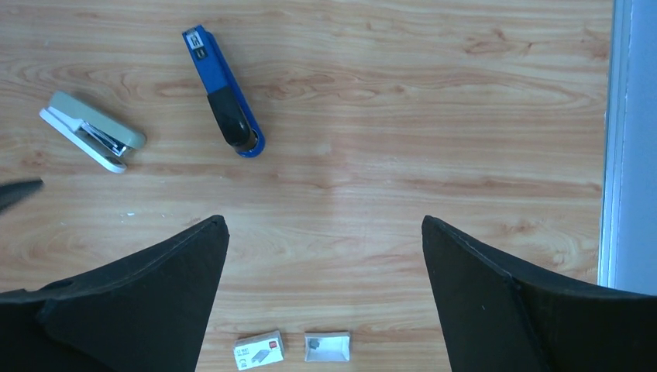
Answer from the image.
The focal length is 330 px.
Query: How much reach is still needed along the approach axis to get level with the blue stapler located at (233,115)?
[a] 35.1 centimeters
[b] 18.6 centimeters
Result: b
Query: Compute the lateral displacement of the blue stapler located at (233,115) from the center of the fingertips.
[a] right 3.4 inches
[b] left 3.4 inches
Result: b
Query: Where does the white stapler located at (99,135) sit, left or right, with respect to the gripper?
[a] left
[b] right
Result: a
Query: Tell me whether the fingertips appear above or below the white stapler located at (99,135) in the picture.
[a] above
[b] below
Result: b
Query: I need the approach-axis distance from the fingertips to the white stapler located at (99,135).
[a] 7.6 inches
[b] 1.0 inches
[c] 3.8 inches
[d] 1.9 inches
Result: a
